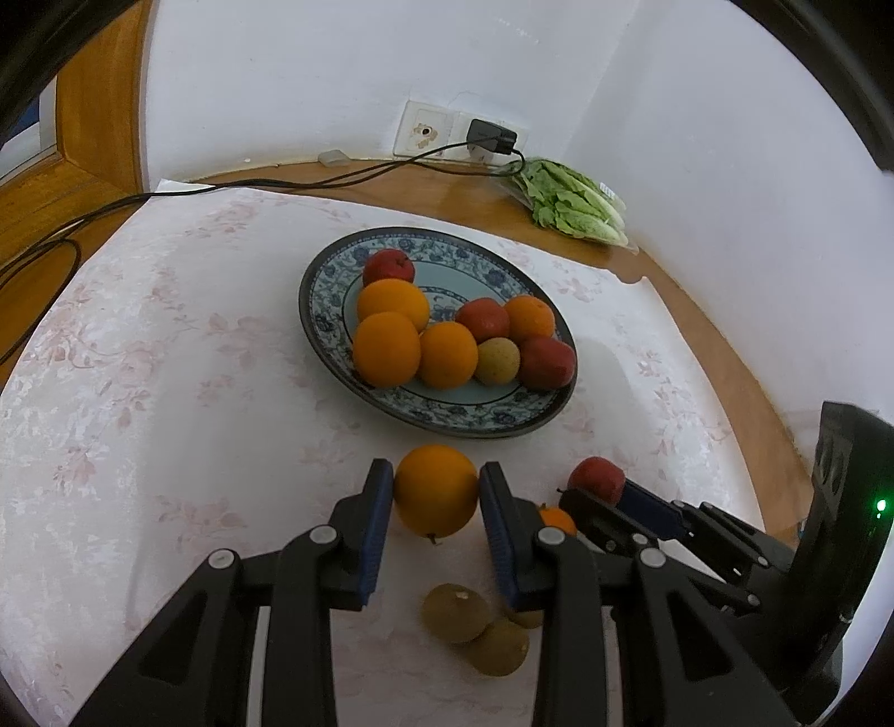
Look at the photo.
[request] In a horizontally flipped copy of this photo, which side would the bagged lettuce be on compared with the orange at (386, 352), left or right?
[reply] Left
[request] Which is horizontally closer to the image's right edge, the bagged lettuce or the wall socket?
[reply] The bagged lettuce
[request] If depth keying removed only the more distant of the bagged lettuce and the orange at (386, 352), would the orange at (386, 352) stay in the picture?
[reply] Yes
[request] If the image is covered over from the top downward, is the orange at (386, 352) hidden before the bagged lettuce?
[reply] No
